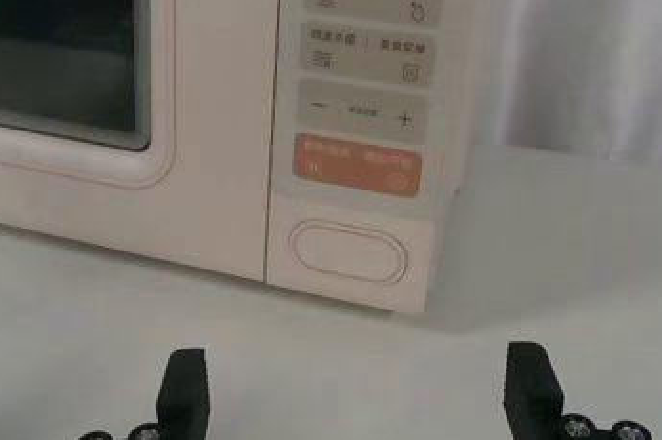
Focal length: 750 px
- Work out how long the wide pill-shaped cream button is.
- Roughly 2.3 inches.
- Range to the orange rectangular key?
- It's roughly 13.4 inches from the lens.
